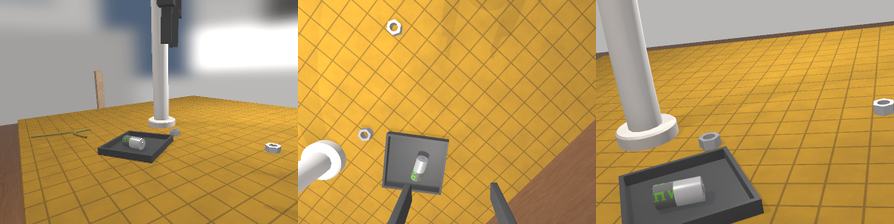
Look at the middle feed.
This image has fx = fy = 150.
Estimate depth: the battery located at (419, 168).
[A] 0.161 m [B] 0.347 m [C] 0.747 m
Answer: B
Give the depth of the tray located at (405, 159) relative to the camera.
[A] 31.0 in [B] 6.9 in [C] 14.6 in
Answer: C
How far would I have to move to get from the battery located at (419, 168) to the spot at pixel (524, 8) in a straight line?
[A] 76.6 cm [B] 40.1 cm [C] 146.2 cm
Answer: B
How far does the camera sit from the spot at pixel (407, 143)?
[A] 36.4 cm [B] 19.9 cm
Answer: A
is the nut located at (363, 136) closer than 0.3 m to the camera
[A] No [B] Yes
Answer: A
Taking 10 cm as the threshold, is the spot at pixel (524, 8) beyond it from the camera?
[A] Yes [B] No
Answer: A
